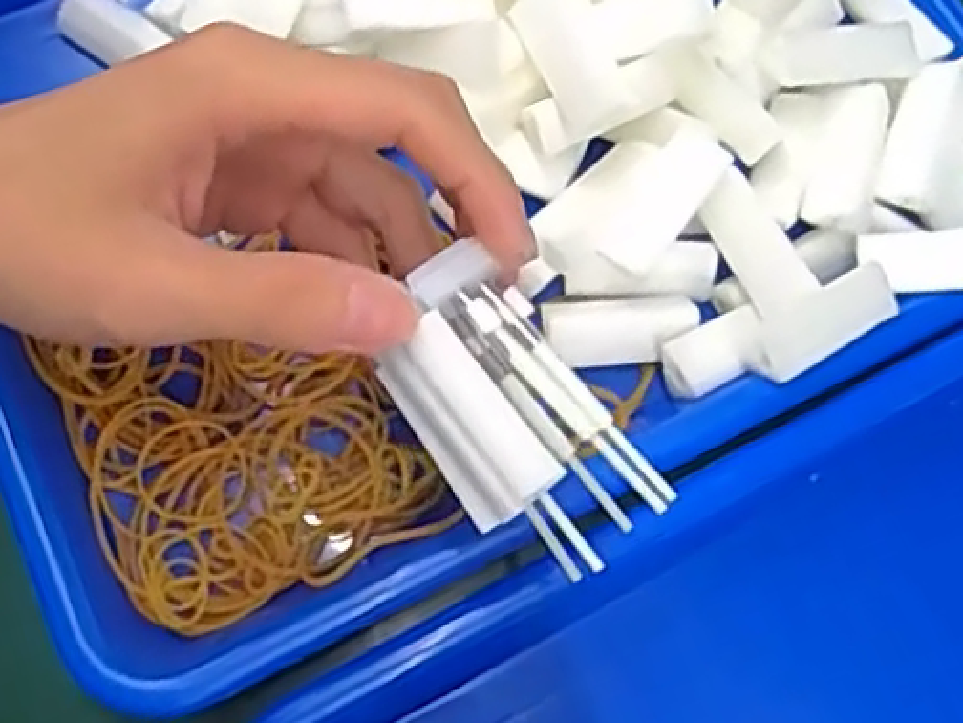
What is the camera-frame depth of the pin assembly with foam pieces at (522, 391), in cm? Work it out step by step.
Edge pixels: (417, 266), (625, 531)
Actual span across the line of sight: about 7.5 cm
Apparent span = sqrt((625 - 417)^2 + (531 - 266)^2) = 337 px
Focal length: about 1110 px
Distance from the camera = focal length * actual span / apparent span = 1110 * 7.5 / 337 = 24.7 cm
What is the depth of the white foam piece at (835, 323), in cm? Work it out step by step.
Edge pixels: (755, 365), (892, 289)
Actual span across the line of sight: about 4.5 cm
Apparent span = sqrt((892 - 755)^2 + (365 - 289)^2) = 157 px
Distance from the camera = focal length * actual span / apparent span = 1110 * 4.5 / 157 = 31.8 cm
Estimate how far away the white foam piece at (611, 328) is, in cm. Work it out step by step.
Edge pixels: (543, 331), (701, 321)
Actual span across the line of sight: about 4.7 cm
Apparent span = sqrt((701 - 543)^2 + (331 - 321)^2) = 158 px
Distance from the camera = focal length * actual span / apparent span = 1110 * 4.7 / 158 = 33.0 cm
